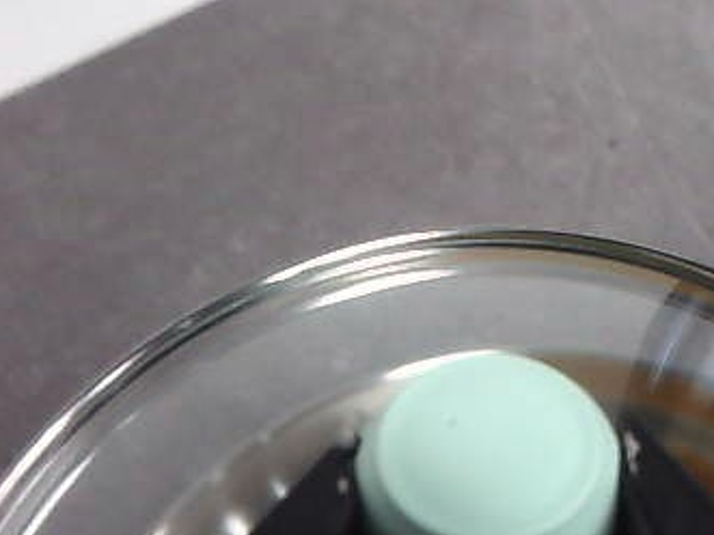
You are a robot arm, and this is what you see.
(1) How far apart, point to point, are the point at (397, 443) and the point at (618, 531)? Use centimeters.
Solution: Approximately 2.6cm.
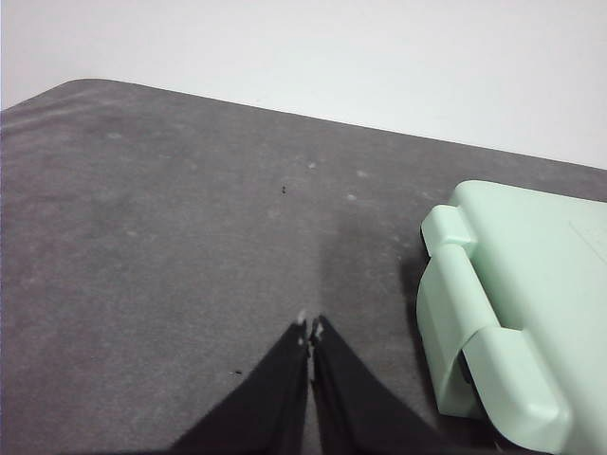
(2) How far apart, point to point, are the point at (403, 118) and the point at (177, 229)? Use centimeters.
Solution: Approximately 46.5cm.
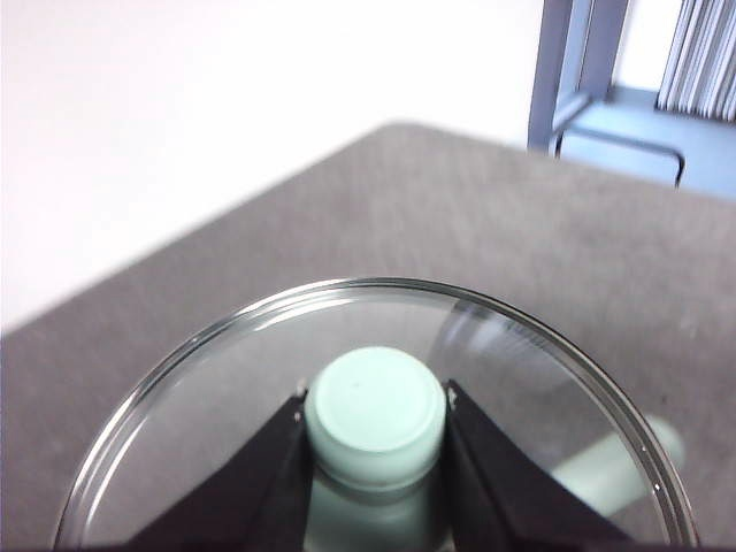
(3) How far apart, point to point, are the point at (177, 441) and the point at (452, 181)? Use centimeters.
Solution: Approximately 62.6cm.
